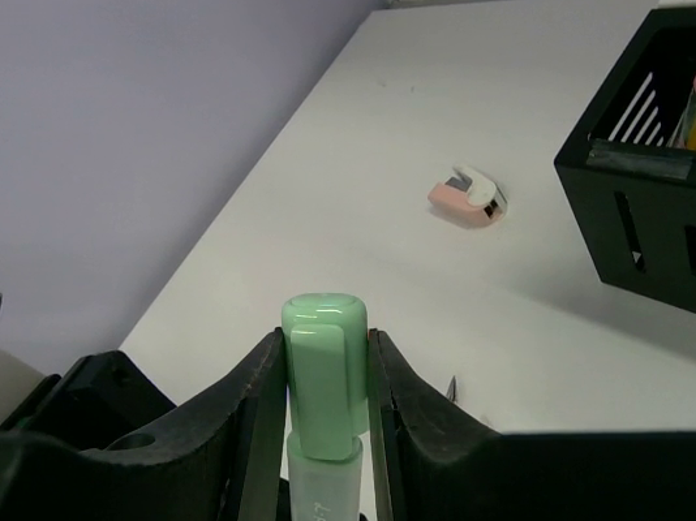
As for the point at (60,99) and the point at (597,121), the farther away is the point at (60,99).
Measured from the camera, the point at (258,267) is 57.1 cm away.
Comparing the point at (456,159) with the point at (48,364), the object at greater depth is the point at (48,364).
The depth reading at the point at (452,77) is 56.0 cm.
